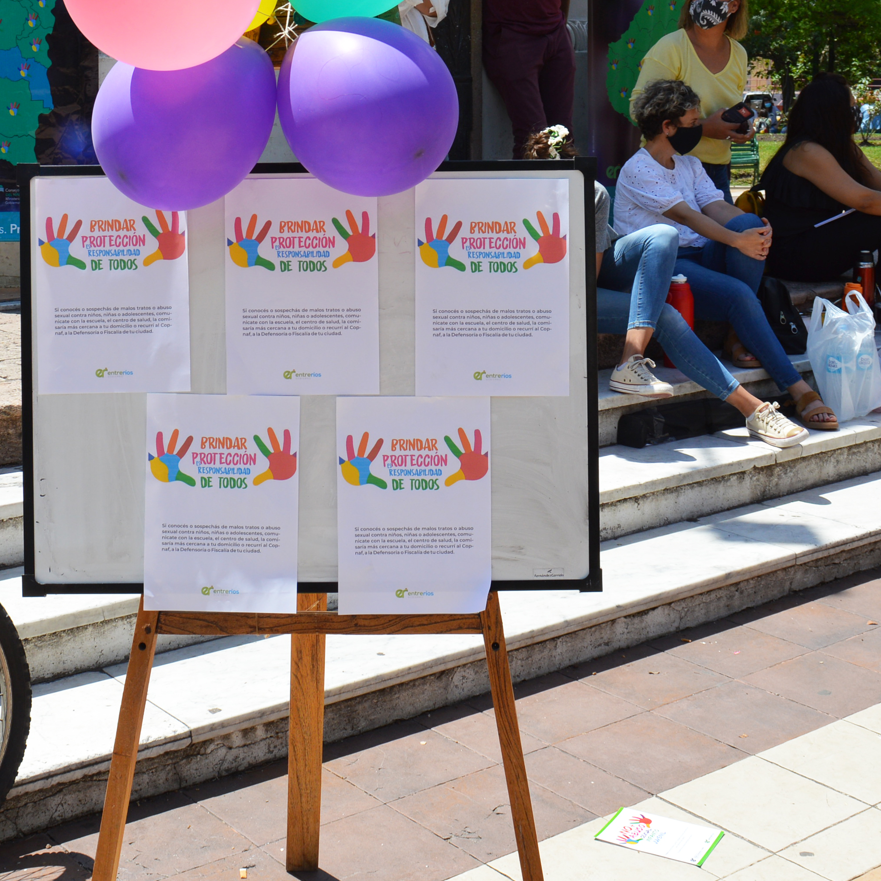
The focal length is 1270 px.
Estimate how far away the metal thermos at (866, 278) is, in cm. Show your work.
Edge pixels: (870, 251), (870, 307)
Physical span across the view ≈ 31.0 cm
Apparent span = 307 − 251 = 56 px
Depth = focal length × physical span ÷ apparent span = 1270 × 31.0 ÷ 56 = 703.0 cm
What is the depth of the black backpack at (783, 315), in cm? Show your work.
Edge pixels: (764, 275), (803, 353)
Physical span across the view ≈ 44.2 cm
Apparent span = √((803 − 764)² + (353 − 275)²) = 87 px
Depth = focal length × physical span ÷ apparent span = 1270 × 44.2 ÷ 87 = 645.2 cm
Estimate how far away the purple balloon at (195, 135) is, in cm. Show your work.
Edge pixels: (91, 124), (273, 124)
Physical span across the view ≈ 30.8 cm
Apparent span = 273 − 91 = 182 px
Depth = focal length × physical span ÷ apparent span = 1270 × 30.8 ÷ 182 = 214.9 cm
